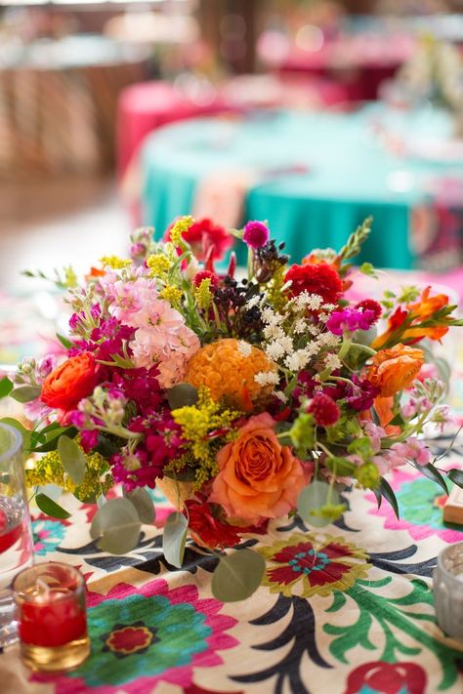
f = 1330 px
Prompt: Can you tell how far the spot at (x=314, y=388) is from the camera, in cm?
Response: The camera is 92.0 cm from the spot at (x=314, y=388).

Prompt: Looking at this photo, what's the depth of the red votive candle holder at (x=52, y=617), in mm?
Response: It's roughly 857 mm from the lens.

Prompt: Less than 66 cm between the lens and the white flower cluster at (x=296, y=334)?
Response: no

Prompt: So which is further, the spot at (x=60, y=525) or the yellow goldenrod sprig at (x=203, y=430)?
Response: The spot at (x=60, y=525) is further.

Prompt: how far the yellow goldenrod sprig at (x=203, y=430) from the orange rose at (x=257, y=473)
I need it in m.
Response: roughly 0.049 m

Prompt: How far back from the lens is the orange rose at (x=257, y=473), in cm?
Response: Depth: 89.7 cm.

